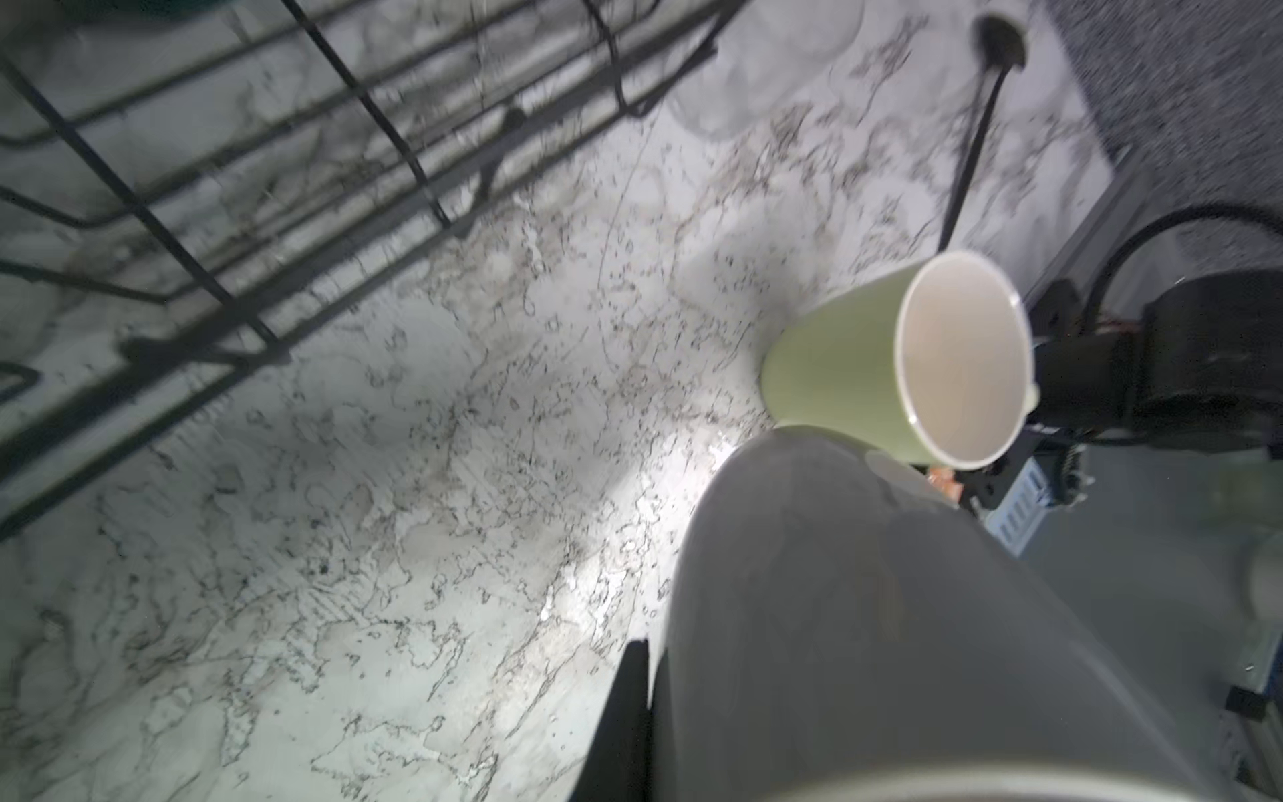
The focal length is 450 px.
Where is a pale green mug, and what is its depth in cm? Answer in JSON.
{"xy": [852, 371], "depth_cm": 18.0}
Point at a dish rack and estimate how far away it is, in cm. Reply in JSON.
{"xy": [528, 101], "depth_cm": 20.8}
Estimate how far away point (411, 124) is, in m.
0.188
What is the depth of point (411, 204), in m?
0.188
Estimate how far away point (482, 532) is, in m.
0.199
